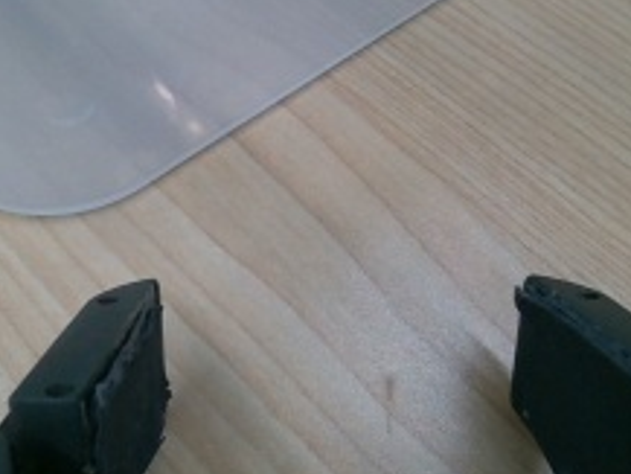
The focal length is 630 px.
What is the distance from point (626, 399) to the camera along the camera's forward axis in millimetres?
67

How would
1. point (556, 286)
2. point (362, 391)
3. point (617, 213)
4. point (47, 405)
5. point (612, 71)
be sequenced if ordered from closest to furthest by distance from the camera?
point (47, 405), point (556, 286), point (362, 391), point (617, 213), point (612, 71)

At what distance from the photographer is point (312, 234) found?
0.122 m

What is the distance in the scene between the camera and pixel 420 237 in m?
0.123

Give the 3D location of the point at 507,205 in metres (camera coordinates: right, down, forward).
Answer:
(0.038, -0.006, 0.127)

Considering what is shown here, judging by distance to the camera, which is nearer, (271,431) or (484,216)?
(271,431)

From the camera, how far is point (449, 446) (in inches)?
4.02

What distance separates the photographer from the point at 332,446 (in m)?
0.101

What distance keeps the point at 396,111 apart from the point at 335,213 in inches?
1.16

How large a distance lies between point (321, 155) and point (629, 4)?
88mm

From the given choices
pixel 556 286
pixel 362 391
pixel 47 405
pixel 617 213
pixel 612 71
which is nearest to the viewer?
pixel 47 405

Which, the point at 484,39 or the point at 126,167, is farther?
the point at 484,39

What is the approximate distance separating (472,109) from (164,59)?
0.227 feet

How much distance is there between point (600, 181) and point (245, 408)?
3.32 inches

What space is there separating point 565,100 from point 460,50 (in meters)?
0.026

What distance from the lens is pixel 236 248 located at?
0.394 ft

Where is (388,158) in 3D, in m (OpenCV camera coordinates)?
(0.015, -0.016, 0.132)

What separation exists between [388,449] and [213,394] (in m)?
0.030

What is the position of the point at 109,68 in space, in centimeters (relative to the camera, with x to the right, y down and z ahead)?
(-4.6, -3.8, 14.2)

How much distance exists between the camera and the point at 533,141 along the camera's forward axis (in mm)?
136

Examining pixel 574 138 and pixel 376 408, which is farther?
pixel 574 138

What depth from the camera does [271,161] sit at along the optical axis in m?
0.131

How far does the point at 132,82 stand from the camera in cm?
14.0
